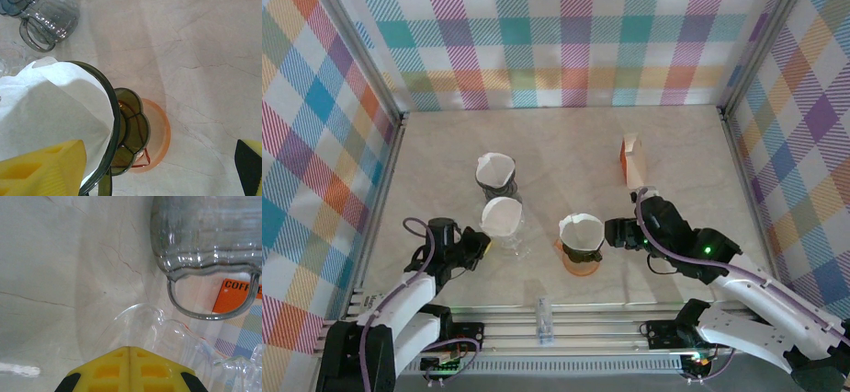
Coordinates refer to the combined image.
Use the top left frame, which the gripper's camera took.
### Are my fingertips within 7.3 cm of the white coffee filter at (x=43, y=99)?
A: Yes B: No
B

